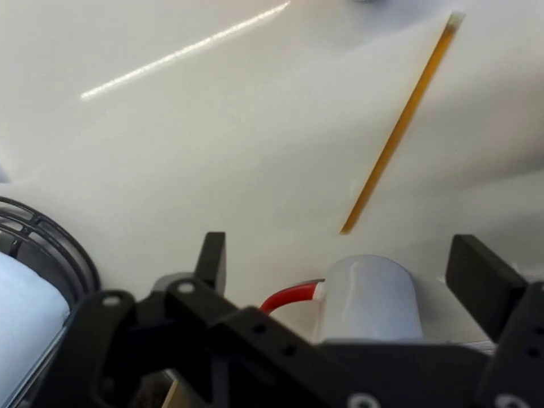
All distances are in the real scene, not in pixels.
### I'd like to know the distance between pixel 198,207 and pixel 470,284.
The distance is about 239 mm.

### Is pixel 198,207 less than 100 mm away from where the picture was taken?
no

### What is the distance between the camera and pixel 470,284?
Looks like 146 mm.

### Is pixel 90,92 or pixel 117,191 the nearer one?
The closer one is pixel 90,92.

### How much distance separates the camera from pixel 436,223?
305 mm from the camera.

